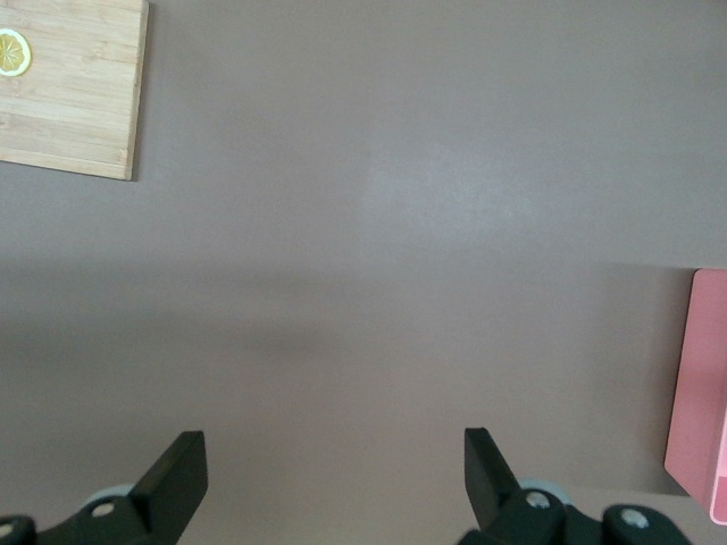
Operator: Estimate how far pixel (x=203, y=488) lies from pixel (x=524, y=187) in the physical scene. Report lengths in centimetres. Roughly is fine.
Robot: 56 centimetres
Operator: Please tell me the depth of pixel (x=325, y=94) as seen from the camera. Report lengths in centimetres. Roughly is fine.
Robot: 60 centimetres
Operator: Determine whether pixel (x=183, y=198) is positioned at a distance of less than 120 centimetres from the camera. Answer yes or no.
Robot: yes
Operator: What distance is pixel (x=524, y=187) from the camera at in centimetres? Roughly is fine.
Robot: 60 centimetres
